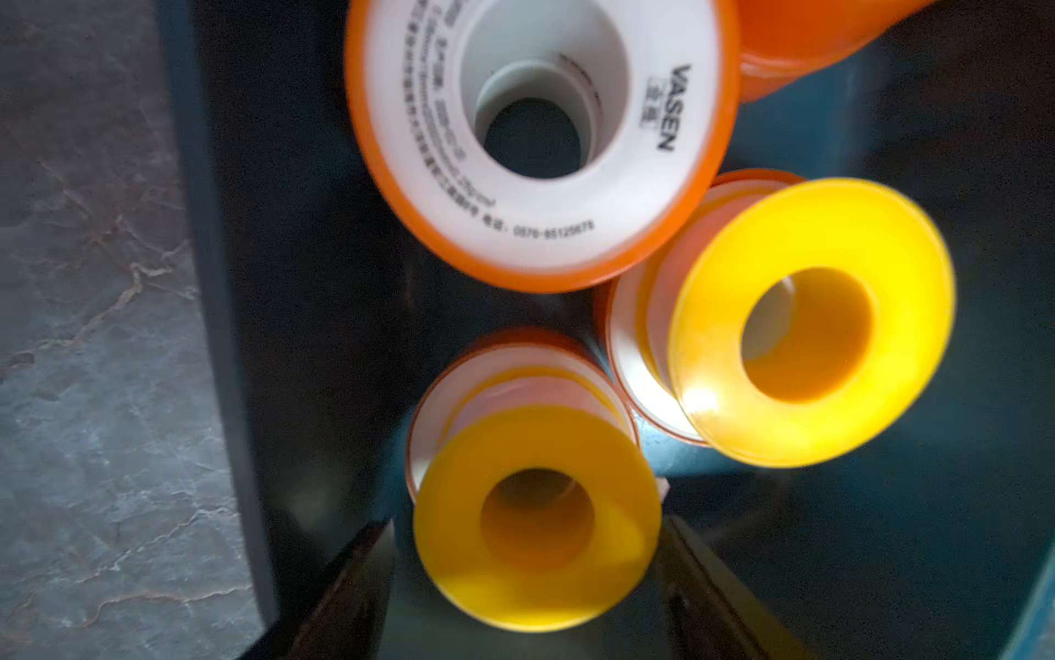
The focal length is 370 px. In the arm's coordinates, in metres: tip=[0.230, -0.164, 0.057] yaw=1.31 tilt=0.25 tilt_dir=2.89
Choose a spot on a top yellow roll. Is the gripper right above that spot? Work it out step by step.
Top yellow roll: pixel (537, 593)
Going straight down, the gripper lands at: (524, 537)
Gap right in the picture ≈ 0.003 m
Gap up in the picture ≈ -0.010 m
Picture right, in the arm's axes = (cos(yaw), sin(yaw)) = (cos(1.31), sin(1.31)) = (0.258, 0.966)
Picture up, in the arm's axes = (-sin(yaw), cos(yaw)) = (-0.966, 0.258)
Move = gap right * picture right + gap up * picture up = 0.003 * (0.258, 0.966) + (-0.010) * (-0.966, 0.258) = (0.010, 0.000) m
New position = tip + move = (0.230, -0.164) + (0.010, 0.000) = (0.240, -0.164) m
Distance to move = sqrt(0.010^2 + 0.000^2) = 0.010 m
Lined up (within 0.02 m)? 0.010 < 0.02, so yes
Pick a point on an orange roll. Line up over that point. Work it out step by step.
Orange roll: pixel (542, 239)
Going straight down, the gripper lands at: (524, 537)
Gap right in the picture ≈ 0.003 m
Gap up in the picture ≈ 0.070 m
Picture right, in the arm's axes = (cos(yaw), sin(yaw)) = (cos(1.31), sin(1.31)) = (0.258, 0.966)
Picture up, in the arm's axes = (-sin(yaw), cos(yaw)) = (-0.966, 0.258)
Move = gap right * picture right + gap up * picture up = 0.003 * (0.258, 0.966) + 0.070 * (-0.966, 0.258) = (-0.067, 0.021) m
New position = tip + move = (0.230, -0.164) + (-0.067, 0.021) = (0.163, -0.143) m
Distance to move = sqrt((-0.067)^2 + 0.021^2) = 0.070 m
Lined up already (within 0.02 m)? 0.070 >= 0.02, so no
